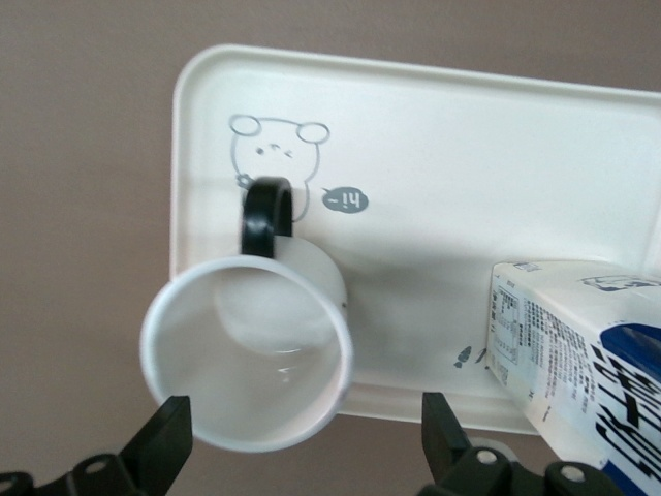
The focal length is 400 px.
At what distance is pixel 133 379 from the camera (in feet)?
0.91

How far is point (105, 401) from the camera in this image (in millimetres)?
282

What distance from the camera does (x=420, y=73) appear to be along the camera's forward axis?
0.747 feet

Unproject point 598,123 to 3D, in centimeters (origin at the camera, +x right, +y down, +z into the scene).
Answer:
(15.4, -7.5, 23.1)

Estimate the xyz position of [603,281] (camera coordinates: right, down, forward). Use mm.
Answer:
(128, 14, 188)

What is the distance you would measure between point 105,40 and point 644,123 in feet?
1.04

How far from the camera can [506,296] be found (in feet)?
0.75

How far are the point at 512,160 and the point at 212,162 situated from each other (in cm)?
18.0

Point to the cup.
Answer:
[248, 367]

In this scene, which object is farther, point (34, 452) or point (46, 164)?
point (34, 452)

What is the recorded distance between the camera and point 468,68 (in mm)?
228

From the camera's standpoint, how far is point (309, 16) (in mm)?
225

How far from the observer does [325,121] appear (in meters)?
0.24

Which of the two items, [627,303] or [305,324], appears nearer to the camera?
[627,303]

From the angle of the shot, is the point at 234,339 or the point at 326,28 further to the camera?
the point at 234,339

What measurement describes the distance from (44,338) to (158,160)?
0.491 feet

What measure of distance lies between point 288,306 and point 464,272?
0.11m

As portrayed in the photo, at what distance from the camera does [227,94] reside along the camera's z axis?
9.20 inches
